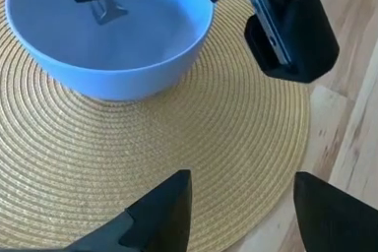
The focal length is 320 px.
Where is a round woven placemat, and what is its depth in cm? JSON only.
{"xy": [20, 159], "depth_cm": 24.8}
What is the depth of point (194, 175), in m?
0.264
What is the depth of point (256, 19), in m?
0.185
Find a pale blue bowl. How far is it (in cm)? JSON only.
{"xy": [108, 46], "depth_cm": 29.7}
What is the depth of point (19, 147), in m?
0.253
